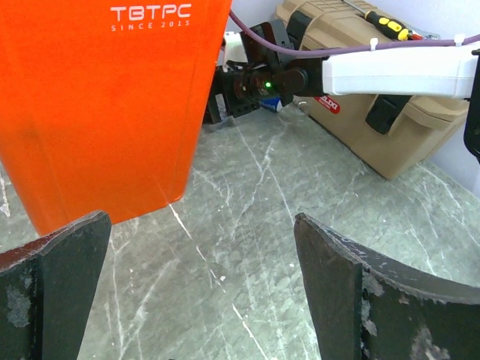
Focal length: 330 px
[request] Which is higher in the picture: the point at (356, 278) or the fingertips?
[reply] The fingertips
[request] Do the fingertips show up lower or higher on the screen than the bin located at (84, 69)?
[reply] Lower
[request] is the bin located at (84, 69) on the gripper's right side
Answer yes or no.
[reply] No
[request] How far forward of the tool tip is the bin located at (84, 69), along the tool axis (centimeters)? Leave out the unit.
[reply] 18.1
